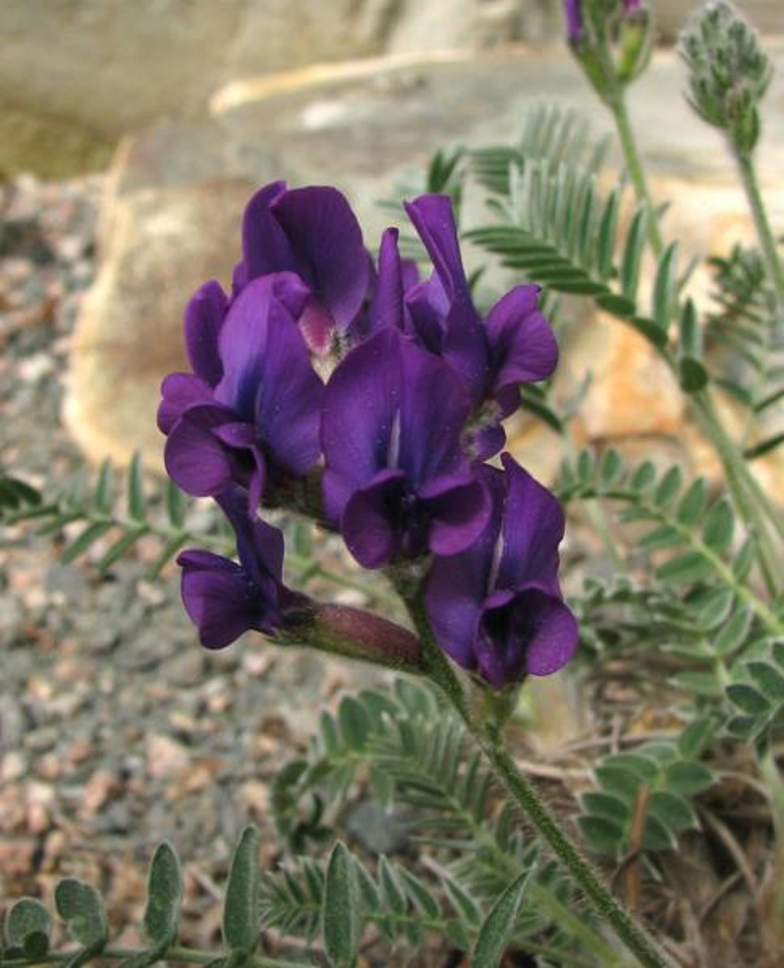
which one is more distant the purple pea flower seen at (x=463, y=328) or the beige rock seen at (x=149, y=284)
beige rock
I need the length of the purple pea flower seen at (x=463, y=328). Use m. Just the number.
0.02
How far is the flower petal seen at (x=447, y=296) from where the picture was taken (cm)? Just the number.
20
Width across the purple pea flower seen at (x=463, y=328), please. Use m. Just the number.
0.01
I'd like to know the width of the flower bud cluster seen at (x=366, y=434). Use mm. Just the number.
38
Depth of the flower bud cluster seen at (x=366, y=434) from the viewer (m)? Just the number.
0.19
